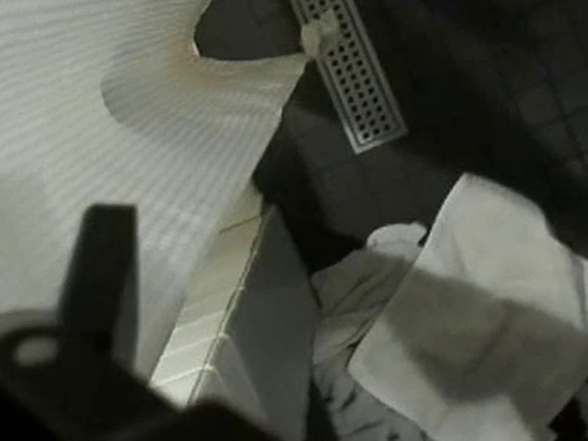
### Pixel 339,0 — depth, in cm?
143.6 centimetres

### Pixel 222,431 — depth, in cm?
9.6 centimetres

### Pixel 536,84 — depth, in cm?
143.0 centimetres

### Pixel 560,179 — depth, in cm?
144.5 centimetres

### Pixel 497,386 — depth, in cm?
91.3 centimetres

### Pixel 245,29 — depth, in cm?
145.6 centimetres

